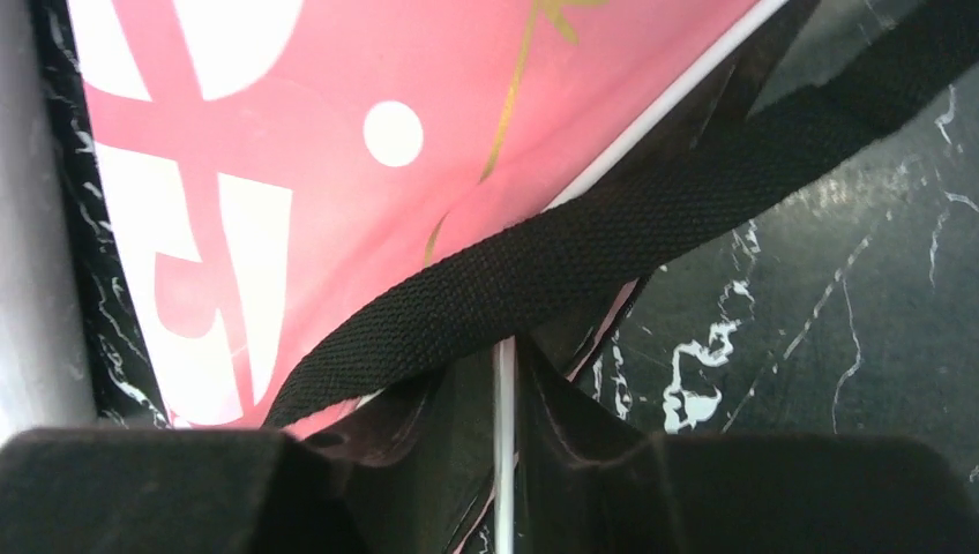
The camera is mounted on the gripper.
Is the black strap less than 1 inch from where the fingers end?
Answer: no
Along the direction of approach, how far does the pink cover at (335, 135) lie ahead of the tips?
Answer: ~2.4 inches
need to line the fingers up with the pink cover, which way, left or right?
Answer: left
